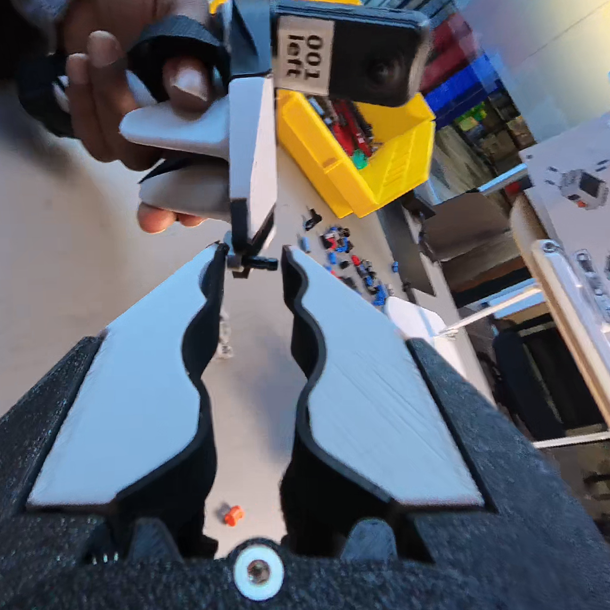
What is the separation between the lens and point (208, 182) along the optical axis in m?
0.183

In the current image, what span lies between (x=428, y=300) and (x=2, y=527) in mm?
604

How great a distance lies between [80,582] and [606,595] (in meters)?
0.065

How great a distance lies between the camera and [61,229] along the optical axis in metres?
0.213

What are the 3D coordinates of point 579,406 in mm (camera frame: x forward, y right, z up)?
(2147, 1237, -463)

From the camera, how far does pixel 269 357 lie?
11.96 inches

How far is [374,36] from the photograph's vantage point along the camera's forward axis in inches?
8.81

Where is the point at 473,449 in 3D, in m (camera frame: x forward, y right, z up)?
(0.076, 0.027, -0.024)

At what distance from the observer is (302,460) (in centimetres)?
7.5

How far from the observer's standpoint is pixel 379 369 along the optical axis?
0.090 metres

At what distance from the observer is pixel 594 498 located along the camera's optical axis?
4027mm

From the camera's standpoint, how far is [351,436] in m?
0.075

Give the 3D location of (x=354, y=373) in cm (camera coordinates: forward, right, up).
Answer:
(8.8, 0.9, -1.4)

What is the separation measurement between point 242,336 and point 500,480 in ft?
0.762

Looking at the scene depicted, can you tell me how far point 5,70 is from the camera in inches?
8.59
